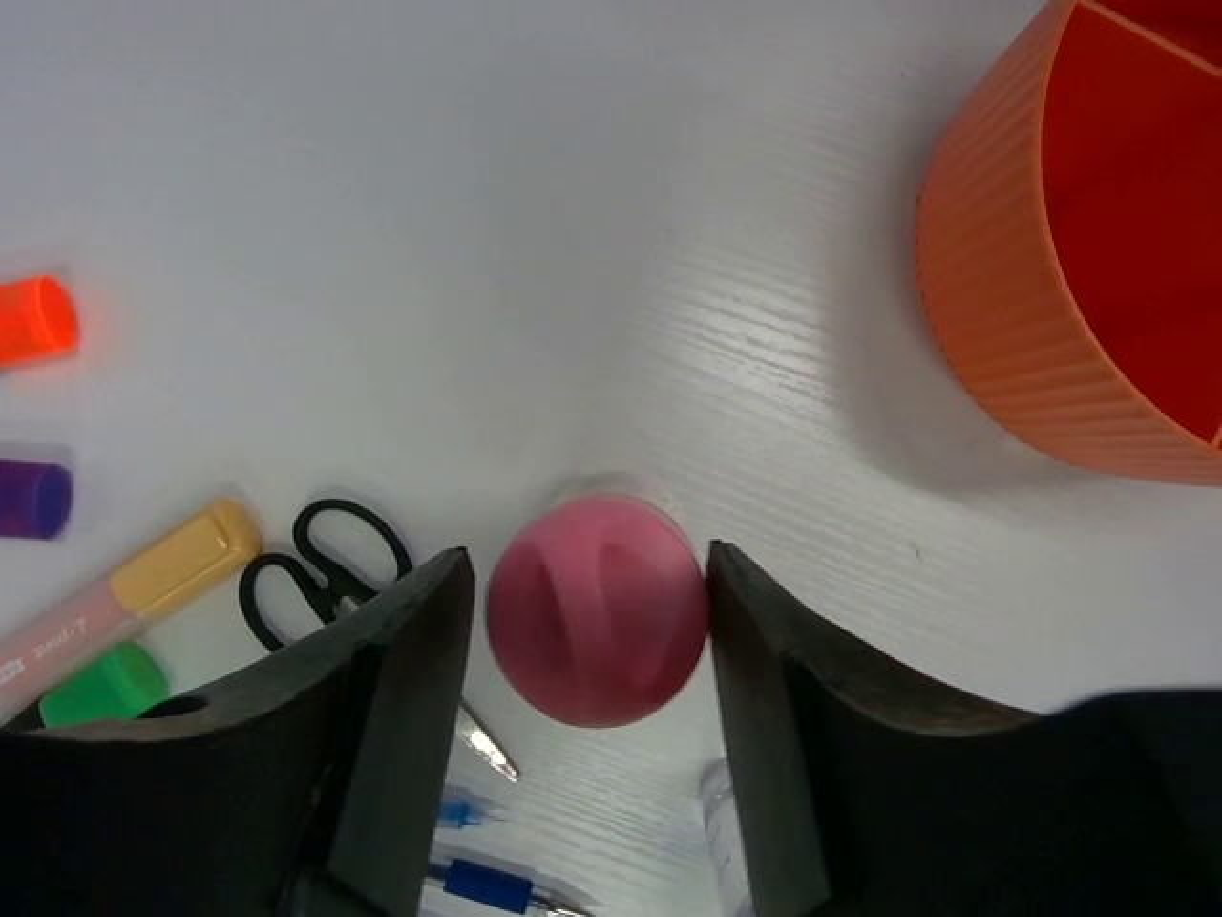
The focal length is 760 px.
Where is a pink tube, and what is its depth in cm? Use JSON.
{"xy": [596, 612], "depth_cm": 13.2}
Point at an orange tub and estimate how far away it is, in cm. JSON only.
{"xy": [1089, 251], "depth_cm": 21.4}
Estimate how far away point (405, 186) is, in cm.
25.8
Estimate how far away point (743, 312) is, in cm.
25.7
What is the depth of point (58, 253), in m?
0.259
